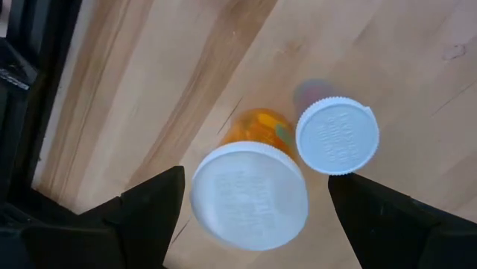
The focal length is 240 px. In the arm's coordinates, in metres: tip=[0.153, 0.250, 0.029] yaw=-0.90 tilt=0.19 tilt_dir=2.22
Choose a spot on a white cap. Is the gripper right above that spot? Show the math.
White cap: at (250, 196)
Where the gripper would land: (262, 178)
Gap right in the image ~ -0.003 m
Gap up in the image ~ 0.001 m
Image right, in the arm's axes = (cos(yaw), sin(yaw)) = (cos(-0.90), sin(-0.90)) = (0.622, -0.783)
Image up, in the arm's axes = (-sin(yaw), cos(yaw)) = (0.783, 0.622)
Move = gap right * image right + gap up * image up = -0.003 * (0.622, -0.783) + 0.001 * (0.783, 0.622) = (-0.001, 0.003) m
Goal = tip + move = (0.153, 0.250) + (-0.001, 0.003) = (0.152, 0.253) m
Distance to move = sqrt((-0.001)**2 + 0.003**2) = 0.003 m
Lined up (within 0.02 m)? 0.003 < 0.02, so yes
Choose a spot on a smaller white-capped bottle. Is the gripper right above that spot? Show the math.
Smaller white-capped bottle: at (337, 136)
Where the gripper would land: (262, 178)
Gap right in the image ~ 0.024 m
Gap up in the image ~ 0.029 m
Image right, in the arm's axes = (cos(yaw), sin(yaw)) = (cos(-0.90), sin(-0.90)) = (0.622, -0.783)
Image up, in the arm's axes = (-sin(yaw), cos(yaw)) = (0.783, 0.622)
Move = gap right * image right + gap up * image up = 0.024 * (0.622, -0.783) + 0.029 * (0.783, 0.622) = (0.038, -0.001) m
Goal = tip + move = (0.153, 0.250) + (0.038, -0.001) = (0.191, 0.249) m
Distance to move = sqrt(0.038**2 + (-0.001)**2) = 0.038 m
Lined up (within 0.02 m)? 0.038 >= 0.02, so no
